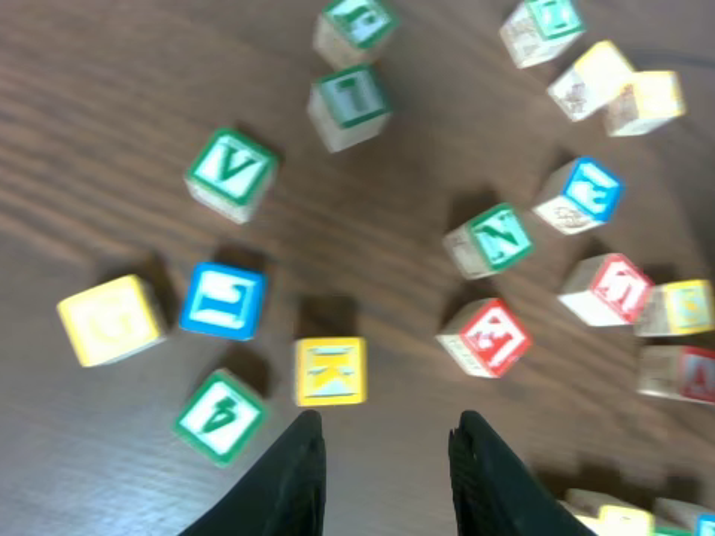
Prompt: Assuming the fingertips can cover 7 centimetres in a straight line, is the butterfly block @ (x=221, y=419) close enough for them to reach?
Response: No

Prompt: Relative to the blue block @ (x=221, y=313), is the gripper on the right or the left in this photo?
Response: Right

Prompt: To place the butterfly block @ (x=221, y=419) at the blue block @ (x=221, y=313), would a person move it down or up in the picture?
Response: Up

